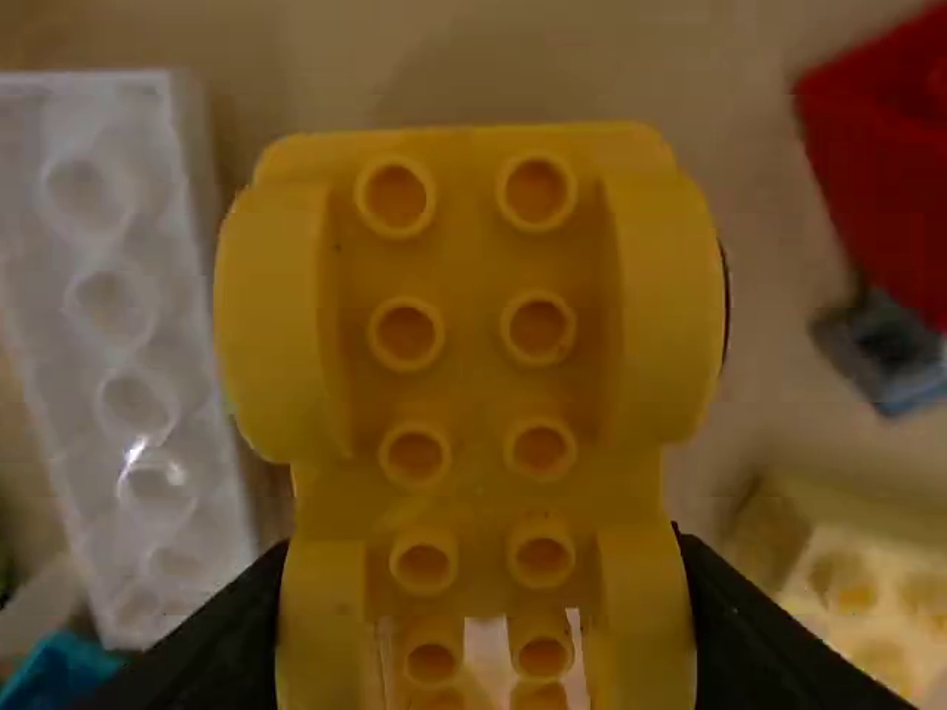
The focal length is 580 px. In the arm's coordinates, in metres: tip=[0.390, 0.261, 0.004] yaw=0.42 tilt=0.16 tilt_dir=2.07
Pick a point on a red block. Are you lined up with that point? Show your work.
Red block: pixel (888, 169)
Spot straight below the gripper: (489, 570)
Error right in the picture ≈ 0.054 m
Error up in the picture ≈ 0.062 m
Picture right, in the arm's axes = (cos(yaw), sin(yaw)) = (cos(0.42), sin(0.42)) = (0.913, 0.408)
Picture up, in the arm's axes = (-sin(yaw), cos(yaw)) = (-0.408, 0.913)
Move = error right × picture right + error up × picture up = 0.054 × (0.913, 0.408) + 0.062 × (-0.408, 0.913) = (0.024, 0.079) m
Target = tip + move = (0.390, 0.261) + (0.024, 0.079) = (0.414, 0.340) m
Distance to move = √(0.024² + 0.079²) = 0.083 m
Lined up (within 0.02 m)? 0.083 ≥ 0.02, so no
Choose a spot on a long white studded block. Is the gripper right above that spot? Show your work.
Long white studded block: pixel (135, 340)
Spot straight below the gripper: (489, 570)
Error right in the picture ≈ -0.058 m
Error up in the picture ≈ 0.037 m
Picture right, in the arm's axes = (cos(yaw), sin(yaw)) = (cos(0.42), sin(0.42)) = (0.913, 0.408)
Picture up, in the arm's axes = (-sin(yaw), cos(yaw)) = (-0.408, 0.913)
Move = error right × picture right + error up × picture up = -0.058 × (0.913, 0.408) + 0.037 × (-0.408, 0.913) = (-0.068, 0.010) m
Target = tip + move = (0.390, 0.261) + (-0.068, 0.010) = (0.322, 0.271) m
Distance to move = √((-0.068)² + 0.010²) = 0.069 m
Lined up (within 0.02 m)? 0.069 ≥ 0.02, so no
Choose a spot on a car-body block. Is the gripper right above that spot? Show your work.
Car-body block: pixel (484, 340)
Spot straight below the gripper: (489, 570)
Error right in the picture ≈ -0.001 m
Error up in the picture ≈ 0.043 m
Picture right, in the arm's axes = (cos(yaw), sin(yaw)) = (cos(0.42), sin(0.42)) = (0.913, 0.408)
Picture up, in the arm's axes = (-sin(yaw), cos(yaw)) = (-0.408, 0.913)
Move = error right × picture right + error up × picture up = -0.001 × (0.913, 0.408) + 0.043 × (-0.408, 0.913) = (-0.018, 0.039) m
Target = tip + move = (0.390, 0.261) + (-0.018, 0.039) = (0.372, 0.300) m
Distance to move = √((-0.018)² + 0.039²) = 0.043 m
Lined up (within 0.02 m)? 0.043 ≥ 0.02, so no
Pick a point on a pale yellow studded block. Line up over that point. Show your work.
Pale yellow studded block: pixel (857, 582)
Spot straight below the gripper: (489, 570)
Error right in the picture ≈ 0.063 m
Error up in the picture ≈ -0.005 m
Picture right, in the arm's axes = (cos(yaw), sin(yaw)) = (cos(0.42), sin(0.42)) = (0.913, 0.408)
Picture up, in the arm's axes = (-sin(yaw), cos(yaw)) = (-0.408, 0.913)
Move = error right × picture right + error up × picture up = 0.063 × (0.913, 0.408) + (-0.005) × (-0.408, 0.913) = (0.060, 0.021) m
Target = tip + move = (0.390, 0.261) + (0.060, 0.021) = (0.450, 0.282) m
Distance to move = √(0.060² + 0.021²) = 0.064 m
Already lined up (within 0.02 m)? 0.064 ≥ 0.02, so no
